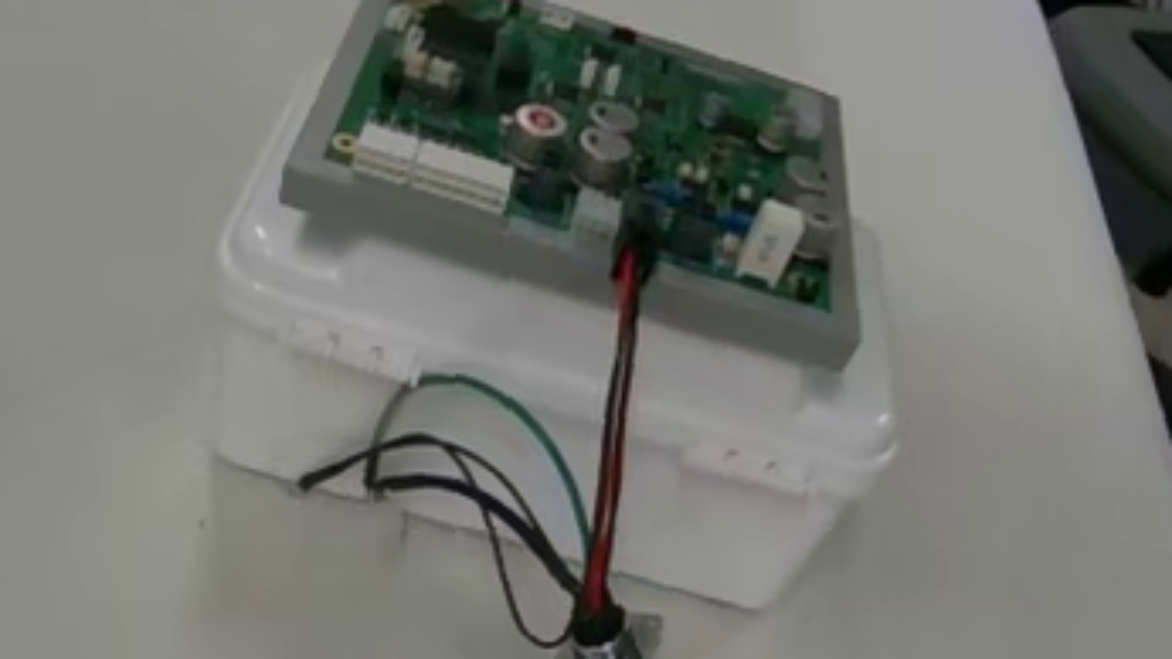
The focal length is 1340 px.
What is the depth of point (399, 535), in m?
0.536
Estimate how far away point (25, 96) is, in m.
0.655
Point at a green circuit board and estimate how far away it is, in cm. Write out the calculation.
Position in the image: (453, 86)
Edge pixels: (363, 57), (845, 202)
Span in the image = √((845 − 363)² + (202 − 57)²) = 503 px
True span ≈ 18.3 cm
Distance from the camera = focal length × true span / span in the image = 1340 × 18.3 / 503 = 48.8 cm
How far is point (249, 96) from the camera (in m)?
0.709
